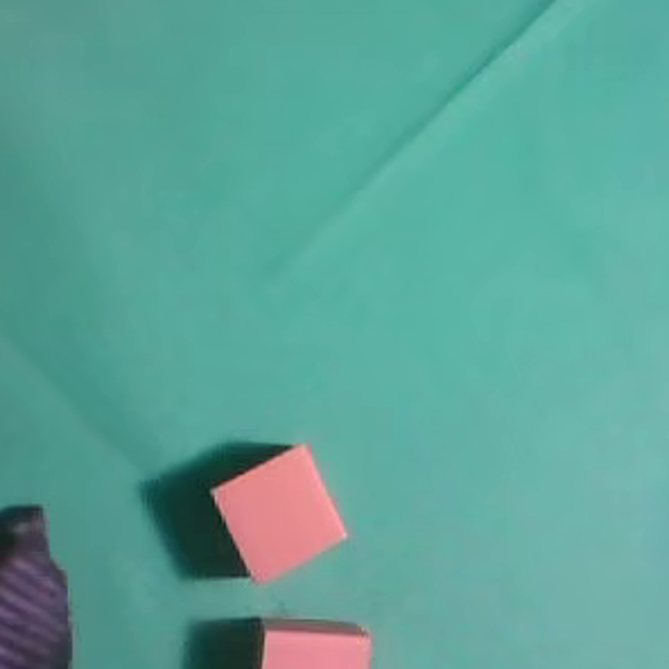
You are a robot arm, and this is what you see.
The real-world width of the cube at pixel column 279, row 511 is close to 3 cm.
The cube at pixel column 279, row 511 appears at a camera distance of 31 cm.
